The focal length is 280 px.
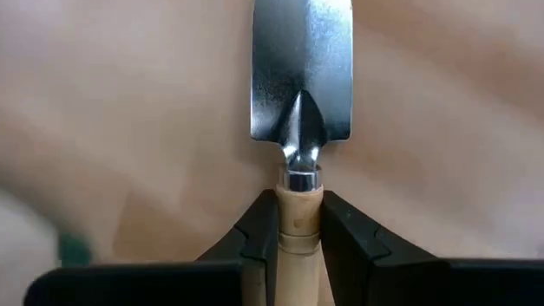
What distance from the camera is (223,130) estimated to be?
116 mm

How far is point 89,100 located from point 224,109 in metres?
0.06

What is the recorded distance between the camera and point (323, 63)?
89 mm

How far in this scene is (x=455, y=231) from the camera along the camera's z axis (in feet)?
0.38

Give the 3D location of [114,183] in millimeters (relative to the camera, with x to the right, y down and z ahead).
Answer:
(-74, 14, 133)

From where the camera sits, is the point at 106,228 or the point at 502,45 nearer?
the point at 502,45

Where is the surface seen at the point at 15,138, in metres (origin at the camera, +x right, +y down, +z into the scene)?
(-0.122, -0.007, 0.133)

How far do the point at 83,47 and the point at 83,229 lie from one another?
0.298 ft

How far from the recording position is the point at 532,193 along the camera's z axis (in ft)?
0.34

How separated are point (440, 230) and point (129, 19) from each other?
0.15m

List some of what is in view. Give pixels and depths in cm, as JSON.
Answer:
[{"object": "small metal trowel", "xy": [302, 70], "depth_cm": 8.9}]

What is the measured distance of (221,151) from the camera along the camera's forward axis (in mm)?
119

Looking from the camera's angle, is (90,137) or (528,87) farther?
(90,137)

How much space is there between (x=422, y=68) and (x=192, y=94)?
0.283ft

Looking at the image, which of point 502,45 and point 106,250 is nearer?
point 502,45

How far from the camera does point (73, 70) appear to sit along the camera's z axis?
11.7cm

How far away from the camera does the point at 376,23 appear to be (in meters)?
0.09

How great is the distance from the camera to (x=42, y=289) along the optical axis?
1.41 inches
